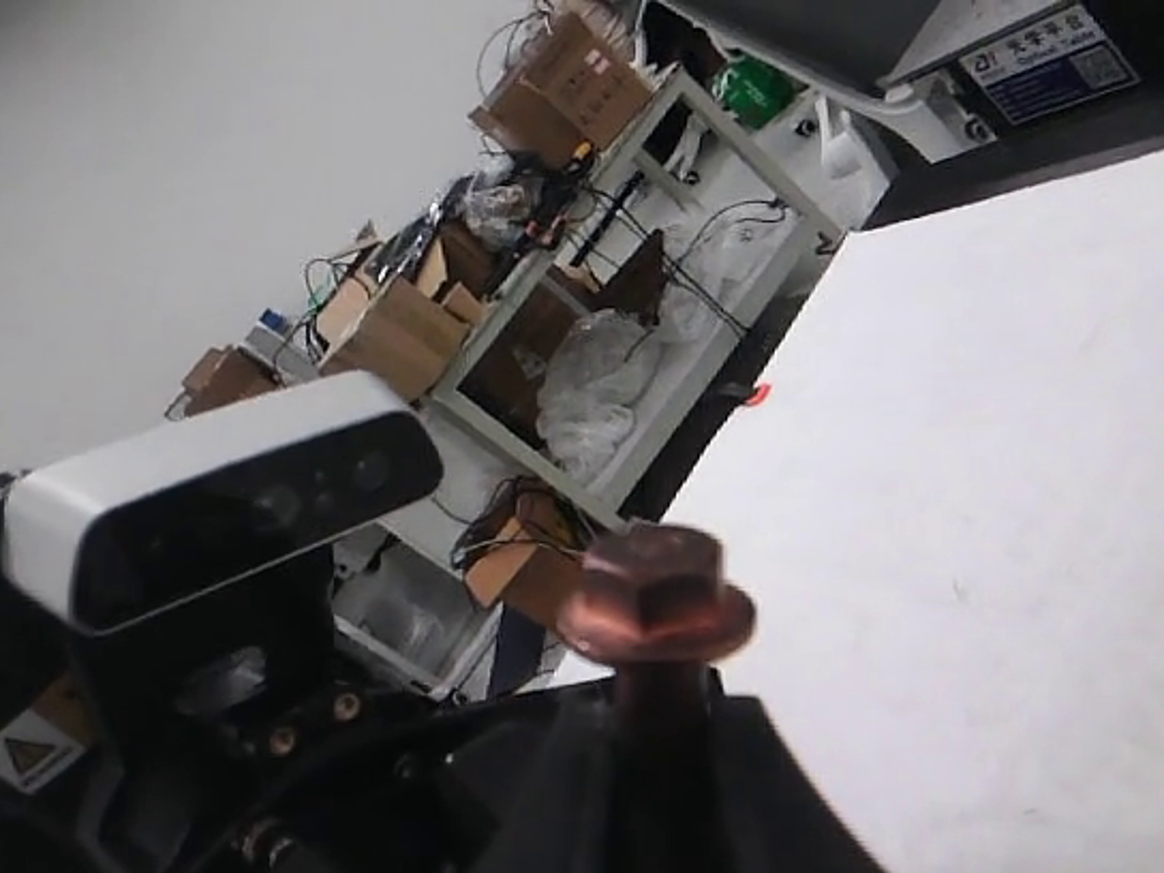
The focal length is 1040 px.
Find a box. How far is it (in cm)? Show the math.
Location: (572, 90)
Endpoints: (525, 149), (611, 48)
Size in pixels = sqrt((611 - 525)^2 + (149 - 48)^2) = 133 px
Physical size: about 29.2 cm
Depth = focal length * physical size / size in pixels = 1040 * 29.2 / 133 = 228.3 cm
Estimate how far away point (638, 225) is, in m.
2.92
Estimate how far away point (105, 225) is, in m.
3.19
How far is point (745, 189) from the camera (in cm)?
278.0
